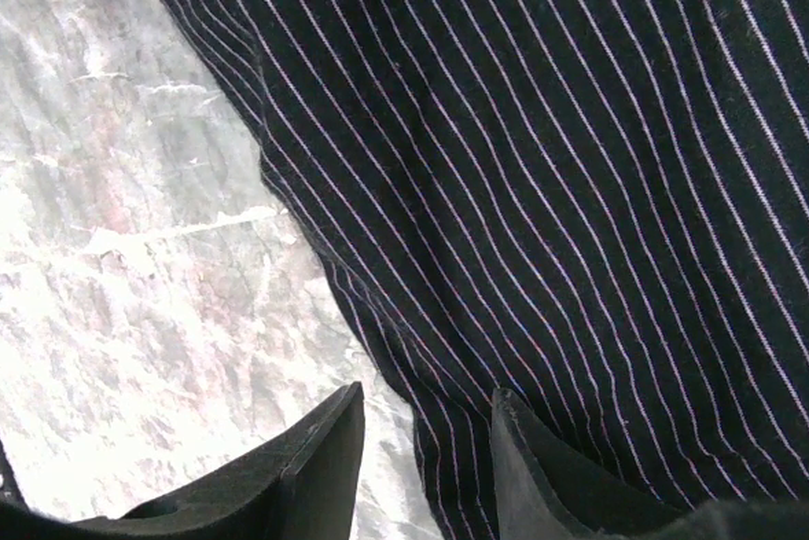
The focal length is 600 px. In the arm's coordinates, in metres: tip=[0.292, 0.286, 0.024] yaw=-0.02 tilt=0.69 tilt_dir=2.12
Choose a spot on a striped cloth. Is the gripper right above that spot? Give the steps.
Striped cloth: at (653, 205)
Spot straight below the gripper: (429, 397)
Offset right in the picture ~ 0.050 m
Offset up in the picture ~ 0.051 m
Picture right, in the arm's axes = (cos(yaw), sin(yaw)) = (cos(-0.02), sin(-0.02)) = (1.000, -0.020)
Picture up, in the arm's axes = (-sin(yaw), cos(yaw)) = (0.020, 1.000)
Move = offset right * picture right + offset up * picture up = 0.050 * (1.000, -0.020) + 0.051 * (0.020, 1.000) = (0.051, 0.050) m
Target = tip + move = (0.292, 0.286) + (0.051, 0.050) = (0.343, 0.336) m
Distance to move = sqrt(0.051**2 + 0.050**2) = 0.071 m
Lined up (within 0.02 m)? 0.071 >= 0.02, so no
